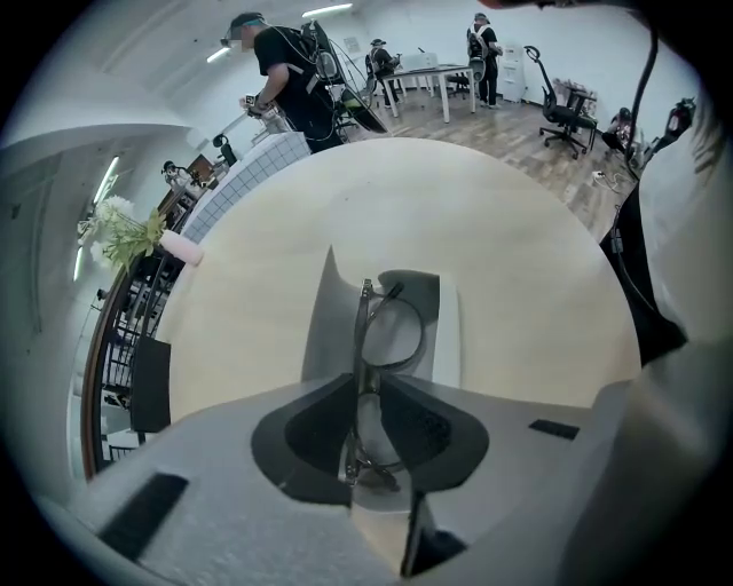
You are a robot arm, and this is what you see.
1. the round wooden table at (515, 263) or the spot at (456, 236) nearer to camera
the round wooden table at (515, 263)
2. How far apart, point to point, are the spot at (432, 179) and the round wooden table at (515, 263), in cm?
about 15.1 centimetres
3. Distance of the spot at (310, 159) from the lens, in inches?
about 14.8 inches
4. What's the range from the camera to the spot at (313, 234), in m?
about 0.224 metres
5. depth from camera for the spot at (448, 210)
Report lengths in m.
about 0.167 metres
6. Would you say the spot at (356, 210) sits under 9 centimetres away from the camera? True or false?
false
